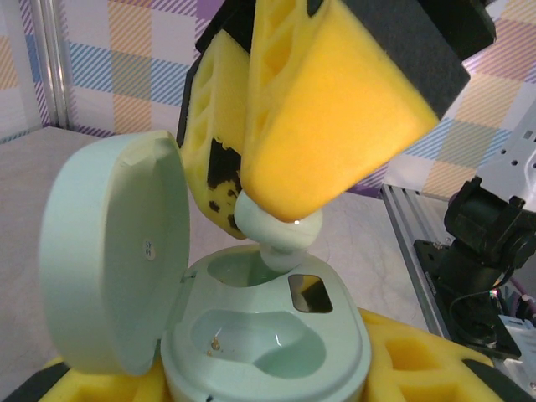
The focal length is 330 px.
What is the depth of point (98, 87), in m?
0.710
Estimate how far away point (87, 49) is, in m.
0.676
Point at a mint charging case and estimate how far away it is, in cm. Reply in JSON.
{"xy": [268, 336], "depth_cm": 6.5}
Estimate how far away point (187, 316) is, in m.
0.065
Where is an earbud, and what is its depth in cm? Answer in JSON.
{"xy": [280, 235], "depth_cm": 7.1}
